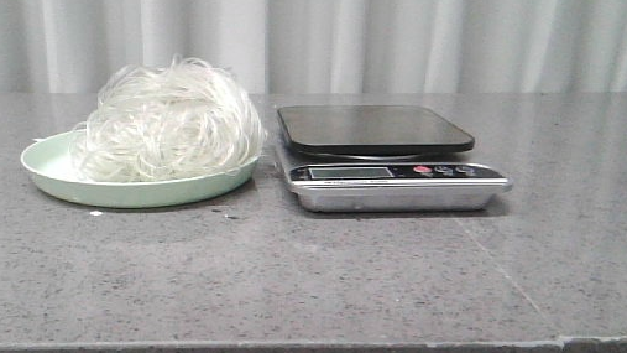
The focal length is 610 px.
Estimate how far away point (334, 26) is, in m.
0.828
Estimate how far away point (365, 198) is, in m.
0.383
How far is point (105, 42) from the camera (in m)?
0.899
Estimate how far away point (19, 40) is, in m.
0.887
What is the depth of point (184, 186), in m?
0.403
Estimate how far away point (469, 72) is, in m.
0.908
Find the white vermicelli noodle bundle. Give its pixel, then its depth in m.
(182, 118), 0.414 m
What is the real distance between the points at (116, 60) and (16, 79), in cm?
14.8
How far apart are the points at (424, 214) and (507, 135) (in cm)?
59.7
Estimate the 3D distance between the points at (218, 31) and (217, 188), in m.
0.502
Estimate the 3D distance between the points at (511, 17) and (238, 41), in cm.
39.2
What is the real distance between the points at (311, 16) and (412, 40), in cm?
15.1
